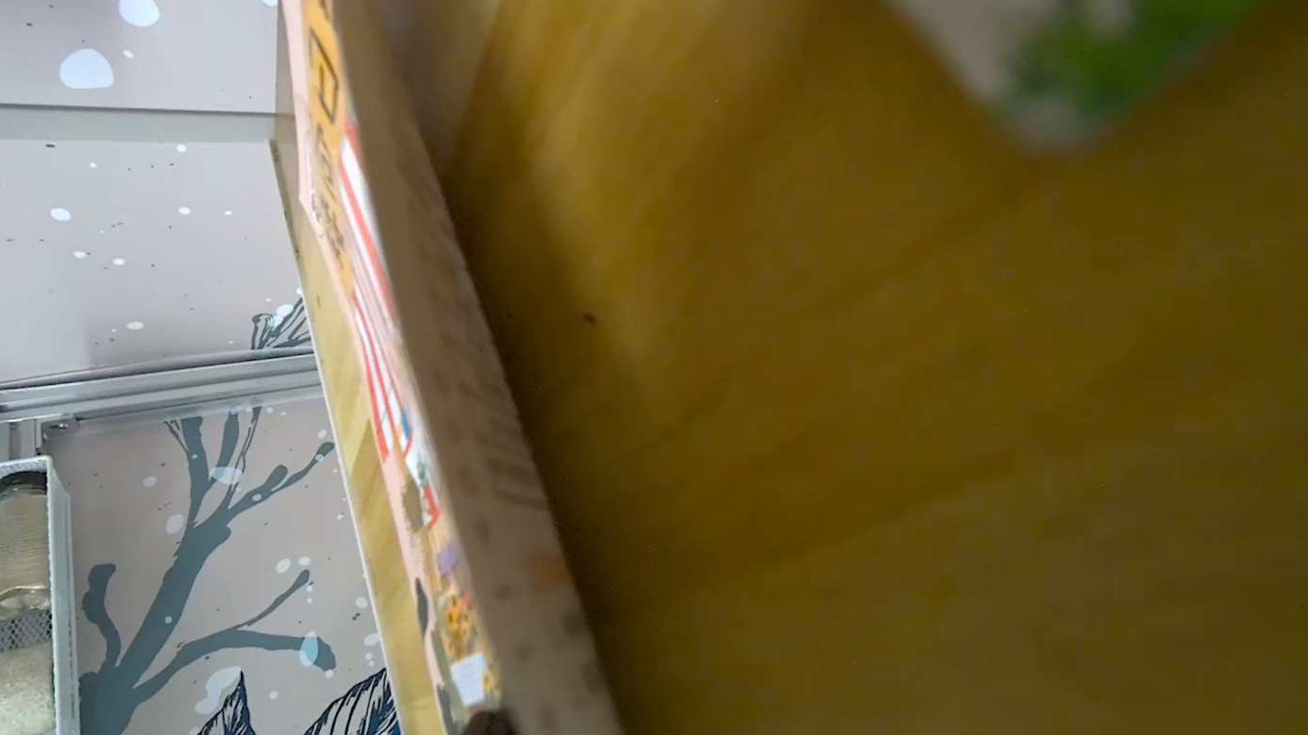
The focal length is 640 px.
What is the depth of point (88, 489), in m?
0.645
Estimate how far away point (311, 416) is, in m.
0.771
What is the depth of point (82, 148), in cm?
49.2
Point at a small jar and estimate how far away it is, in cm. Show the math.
Pixel: (12, 591)
Edges: (12, 473), (16, 615)
Apparent size = √((16 - 12)² + (615 - 473)²) = 142 px
True size ≈ 11.2 cm
Depth = focal length × true size / apparent size = 640 × 11.2 / 142 = 50.5 cm
